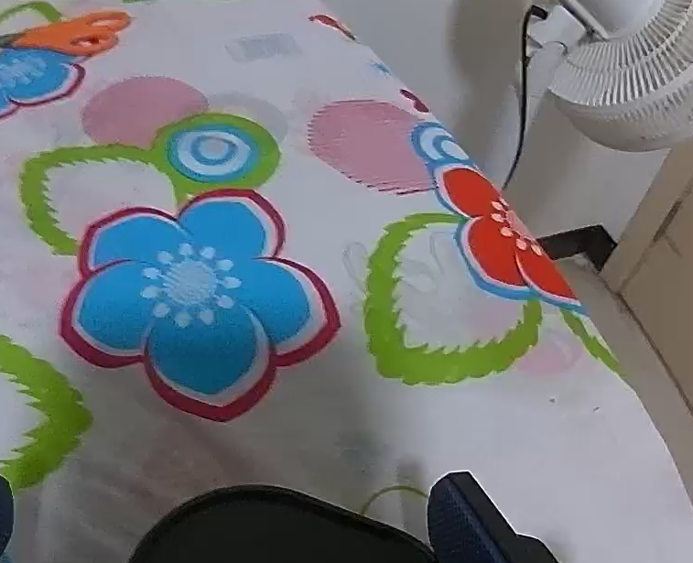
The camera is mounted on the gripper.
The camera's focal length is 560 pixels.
Prompt: Which is more close to camera, pixel (160, 234) or the bench at (223, 82)?
A: pixel (160, 234)
B: the bench at (223, 82)
Response: A

Prompt: Is pixel (451, 254) farther from the camera than pixel (75, 503)?
A: Yes
B: No
Response: A

Prompt: What's the depth of the table at (223, 135) in this frame?
A: 15 cm
B: 45 cm
C: 31 cm
D: 21 cm
Response: D

Prompt: How far from the camera would you say pixel (653, 86) is?
A: 43 cm
B: 22 cm
C: 11 cm
D: 85 cm
Response: A

Prompt: Could you check which is nearer to the camera, pixel (404, 427) or pixel (156, 44)?
A: pixel (404, 427)
B: pixel (156, 44)
Response: A

Prompt: Tell me the distance from the camera to pixel (33, 67).
A: 50 cm
B: 24 cm
Response: B

Prompt: The table at (223, 135) to the bench at (223, 82), how far?
A: 4 cm
B: 2 cm
C: 1 cm
Response: A

